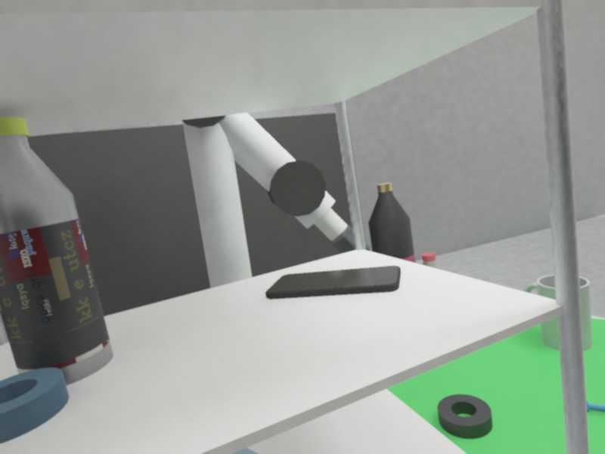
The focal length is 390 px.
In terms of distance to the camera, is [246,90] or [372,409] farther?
[372,409]

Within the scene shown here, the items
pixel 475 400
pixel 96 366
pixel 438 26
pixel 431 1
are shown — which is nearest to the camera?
pixel 431 1

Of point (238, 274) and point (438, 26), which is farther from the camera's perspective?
point (238, 274)

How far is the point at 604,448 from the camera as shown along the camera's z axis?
17.74 inches

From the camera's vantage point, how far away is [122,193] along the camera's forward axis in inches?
32.66

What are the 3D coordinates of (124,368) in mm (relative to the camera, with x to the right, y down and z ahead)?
(-147, 117, 324)

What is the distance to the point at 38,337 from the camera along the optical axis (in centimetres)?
30.0

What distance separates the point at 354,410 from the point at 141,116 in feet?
1.61

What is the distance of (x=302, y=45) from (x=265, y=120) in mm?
778

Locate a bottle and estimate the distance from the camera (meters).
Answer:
(45, 268), 0.299 meters

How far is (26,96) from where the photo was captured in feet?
0.92

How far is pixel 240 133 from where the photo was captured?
64.7 centimetres

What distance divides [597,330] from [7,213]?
34.46 inches

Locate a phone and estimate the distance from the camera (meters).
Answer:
[336,282], 0.429 meters

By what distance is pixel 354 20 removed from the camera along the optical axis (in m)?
0.24

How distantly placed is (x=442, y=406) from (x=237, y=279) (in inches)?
14.35

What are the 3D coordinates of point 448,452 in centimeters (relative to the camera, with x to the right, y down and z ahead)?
(17.6, 27.3, 47.2)

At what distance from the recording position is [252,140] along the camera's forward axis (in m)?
0.65

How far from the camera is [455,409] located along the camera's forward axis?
544 mm
